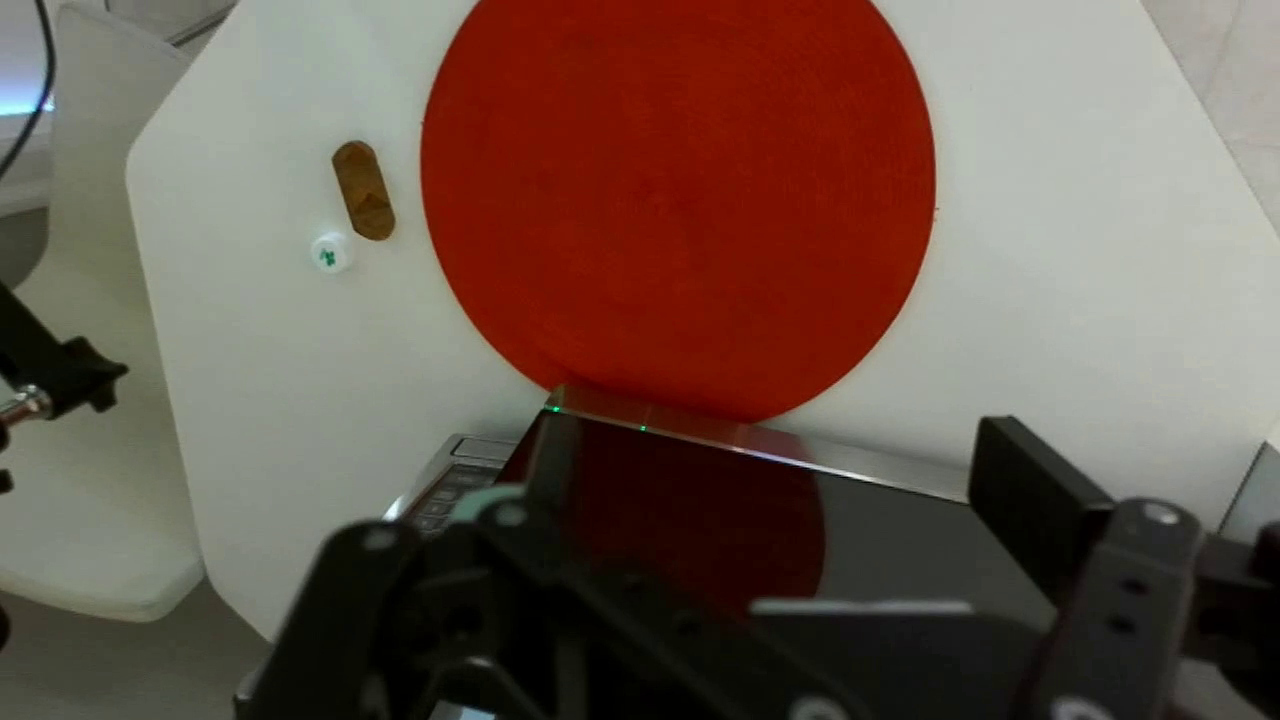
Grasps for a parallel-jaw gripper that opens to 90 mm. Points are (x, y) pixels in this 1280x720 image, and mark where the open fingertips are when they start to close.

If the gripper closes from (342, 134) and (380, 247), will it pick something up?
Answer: Yes

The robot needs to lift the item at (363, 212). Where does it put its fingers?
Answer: [[347, 133], [391, 245]]

